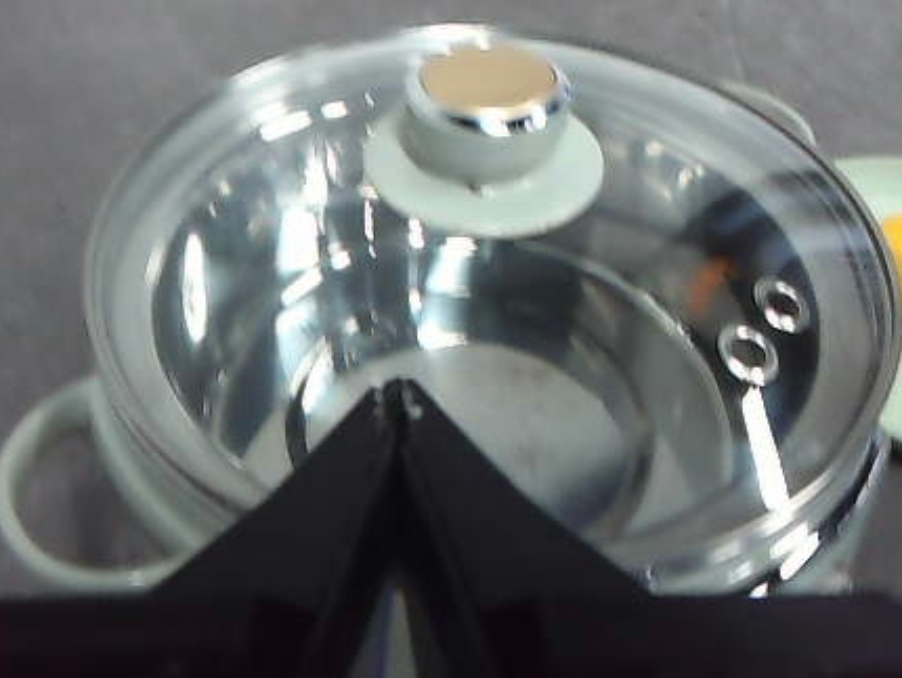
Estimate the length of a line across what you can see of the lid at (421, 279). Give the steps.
Actual size ≈ 23.8 cm
Opposite edges: (95, 225), (896, 358)
Apparent size = √((896 − 95)² + (358 − 225)²) = 812 px
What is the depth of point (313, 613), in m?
0.076
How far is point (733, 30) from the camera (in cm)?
67.4
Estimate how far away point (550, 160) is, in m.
0.260
